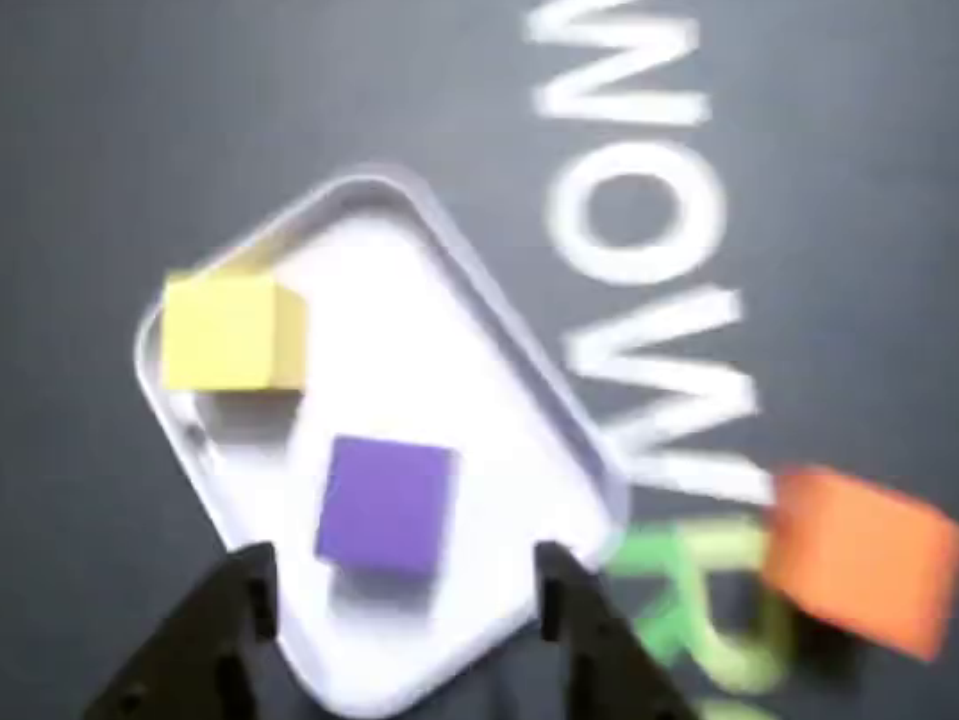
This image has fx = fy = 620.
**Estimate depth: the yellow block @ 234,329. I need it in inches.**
5.8 inches

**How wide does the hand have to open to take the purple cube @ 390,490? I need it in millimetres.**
27 millimetres

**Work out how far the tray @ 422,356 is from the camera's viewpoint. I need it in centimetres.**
16.8 centimetres

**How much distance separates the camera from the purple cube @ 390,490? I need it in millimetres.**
140 millimetres

